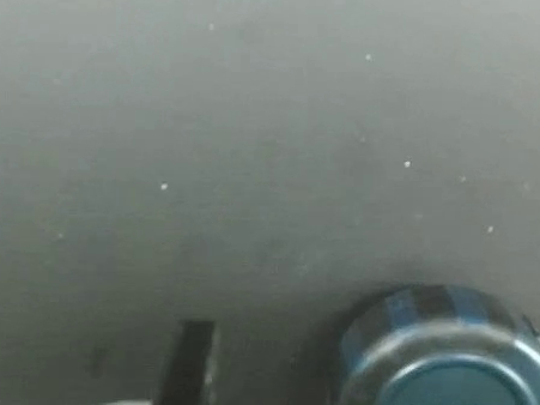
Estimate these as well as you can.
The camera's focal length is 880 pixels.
the surface at (242, 146) depth value:
23.6cm
the surface at (459, 298) z-depth:
22.0cm
the surface at (383, 61) distance from lens:
23.1cm
